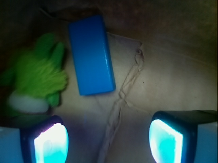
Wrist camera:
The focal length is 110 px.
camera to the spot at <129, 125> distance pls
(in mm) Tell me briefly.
96mm or so.
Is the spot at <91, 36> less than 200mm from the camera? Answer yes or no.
yes
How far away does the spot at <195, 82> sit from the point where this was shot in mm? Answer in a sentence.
It's roughly 87mm from the lens.
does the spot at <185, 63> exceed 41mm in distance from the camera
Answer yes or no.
yes
